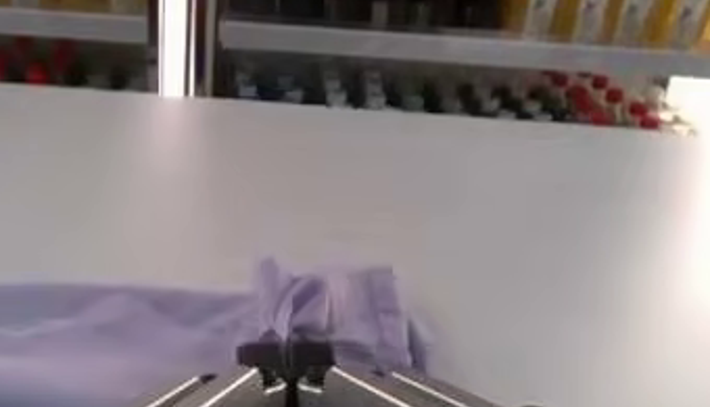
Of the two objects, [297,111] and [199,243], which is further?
[297,111]

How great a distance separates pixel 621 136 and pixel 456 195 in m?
0.20

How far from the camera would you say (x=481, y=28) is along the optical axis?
1090 mm

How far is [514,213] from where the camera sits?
42.6 centimetres

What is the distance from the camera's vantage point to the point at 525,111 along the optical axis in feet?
4.07

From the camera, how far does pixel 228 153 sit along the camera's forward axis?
1.461 ft

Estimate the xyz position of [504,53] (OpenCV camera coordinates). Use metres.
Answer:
(0.219, -0.225, 1.072)

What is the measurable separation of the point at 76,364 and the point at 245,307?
75mm

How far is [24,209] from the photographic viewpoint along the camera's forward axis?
0.35 meters

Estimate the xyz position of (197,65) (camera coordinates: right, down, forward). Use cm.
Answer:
(-23.1, -20.0, 98.8)

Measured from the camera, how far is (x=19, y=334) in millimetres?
265

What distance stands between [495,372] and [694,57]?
0.98 m

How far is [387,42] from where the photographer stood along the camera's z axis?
1047 mm

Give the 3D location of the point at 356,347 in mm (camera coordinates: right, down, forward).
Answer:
(0, 60, 292)

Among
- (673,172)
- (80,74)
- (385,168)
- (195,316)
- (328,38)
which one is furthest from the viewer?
(80,74)

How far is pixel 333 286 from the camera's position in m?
0.32

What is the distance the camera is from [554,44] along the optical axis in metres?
1.07

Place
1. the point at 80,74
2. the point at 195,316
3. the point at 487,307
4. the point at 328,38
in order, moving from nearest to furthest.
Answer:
the point at 195,316 < the point at 487,307 < the point at 328,38 < the point at 80,74

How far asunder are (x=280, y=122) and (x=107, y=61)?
0.84m

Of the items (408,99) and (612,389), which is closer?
(612,389)

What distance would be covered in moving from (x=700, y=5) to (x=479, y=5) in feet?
1.06

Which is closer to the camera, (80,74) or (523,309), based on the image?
(523,309)

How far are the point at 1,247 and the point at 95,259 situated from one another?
0.155 feet
